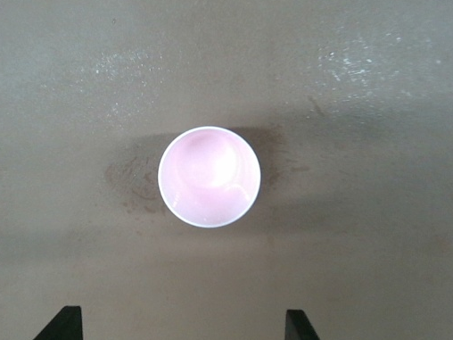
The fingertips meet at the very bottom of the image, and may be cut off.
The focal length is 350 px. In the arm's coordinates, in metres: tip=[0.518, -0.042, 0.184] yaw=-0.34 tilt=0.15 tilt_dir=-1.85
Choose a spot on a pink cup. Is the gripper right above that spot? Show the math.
Pink cup: at (210, 177)
Where the gripper would land: (193, 214)
Gap right in the image: about 0.016 m
Gap up in the image: about 0.041 m
Image right, in the arm's axes = (cos(yaw), sin(yaw)) = (cos(-0.34), sin(-0.34)) = (0.943, -0.333)
Image up, in the arm's axes = (-sin(yaw), cos(yaw)) = (0.333, 0.943)
Move = gap right * image right + gap up * image up = 0.016 * (0.943, -0.333) + 0.041 * (0.333, 0.943) = (0.029, 0.033) m
Target = tip + move = (0.518, -0.042) + (0.029, 0.033) = (0.547, -0.009) m
Distance to move = sqrt(0.029^2 + 0.033^2) = 0.044 m
Lined up (within 0.02 m)? 0.044 >= 0.02, so no
